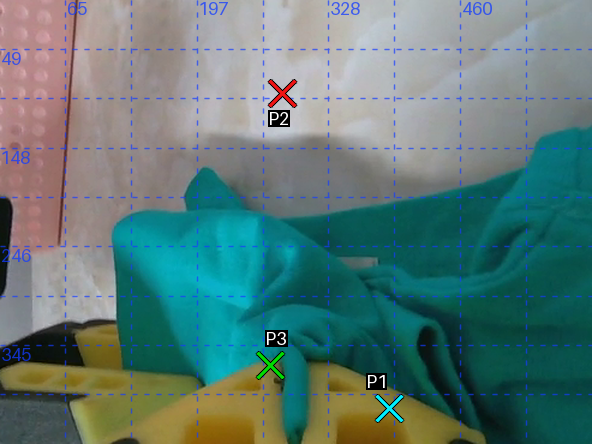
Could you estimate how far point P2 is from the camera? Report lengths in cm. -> Point P2 sits about 15.4cm away.
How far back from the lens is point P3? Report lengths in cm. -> 8.9cm, roughly.
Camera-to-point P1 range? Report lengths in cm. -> Close to 7.3cm.
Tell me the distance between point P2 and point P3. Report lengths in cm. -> Close to 9.5cm.
